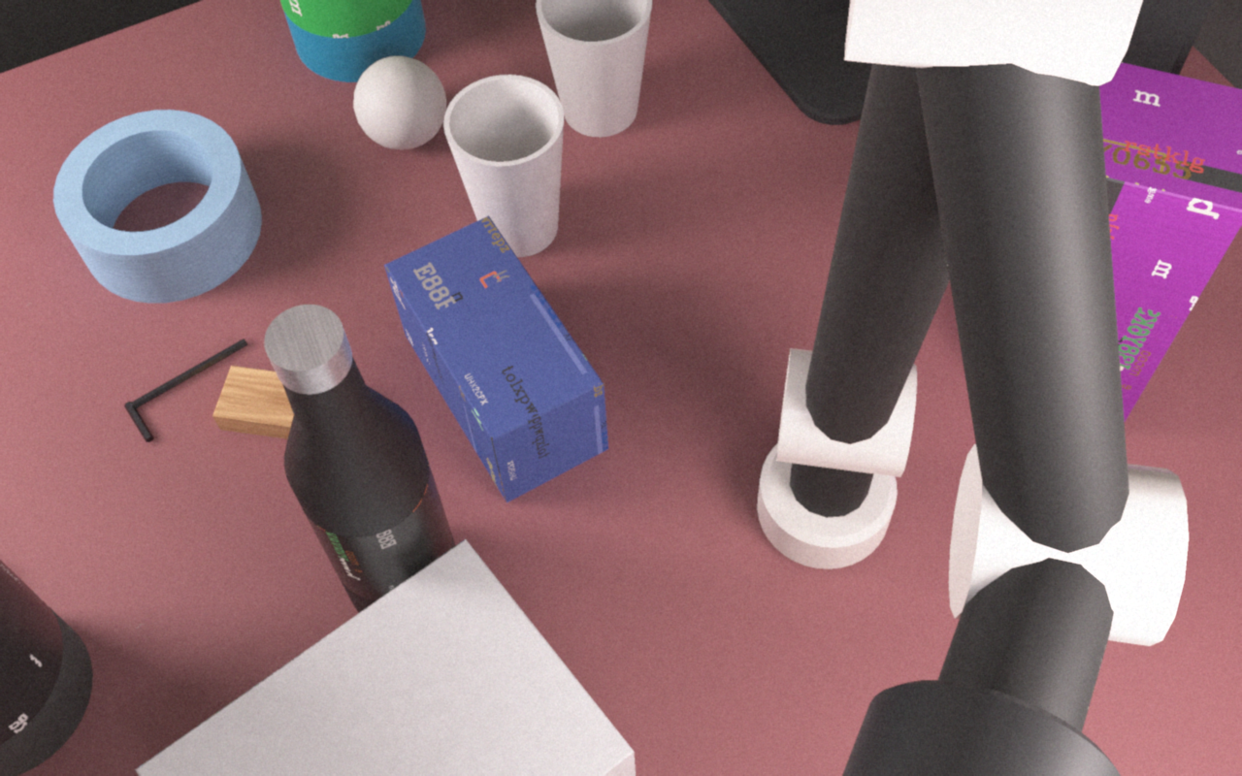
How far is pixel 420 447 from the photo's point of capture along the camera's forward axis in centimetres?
59.4

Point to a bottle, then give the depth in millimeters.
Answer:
[354, 460], 561 millimeters

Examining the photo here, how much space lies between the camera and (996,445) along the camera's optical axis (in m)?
0.372

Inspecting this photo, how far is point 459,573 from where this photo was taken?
631 millimetres

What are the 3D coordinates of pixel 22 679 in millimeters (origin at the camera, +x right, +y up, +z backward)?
(-272, -132, -618)

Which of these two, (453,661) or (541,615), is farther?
(541,615)

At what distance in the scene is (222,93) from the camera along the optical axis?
0.890 meters

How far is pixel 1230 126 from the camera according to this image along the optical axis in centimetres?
60.0

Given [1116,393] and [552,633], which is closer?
[1116,393]

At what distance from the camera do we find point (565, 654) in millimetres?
688

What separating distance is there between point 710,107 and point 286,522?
0.374 meters

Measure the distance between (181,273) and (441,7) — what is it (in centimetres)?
27.1

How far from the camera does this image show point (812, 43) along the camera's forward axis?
2.903ft

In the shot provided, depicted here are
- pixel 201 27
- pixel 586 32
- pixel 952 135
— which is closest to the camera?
pixel 952 135

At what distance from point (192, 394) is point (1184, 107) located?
0.538 metres

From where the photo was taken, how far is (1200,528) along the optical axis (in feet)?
2.342

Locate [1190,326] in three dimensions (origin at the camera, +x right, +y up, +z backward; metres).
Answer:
(0.325, 0.035, -0.778)

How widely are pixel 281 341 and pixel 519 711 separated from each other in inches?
7.80
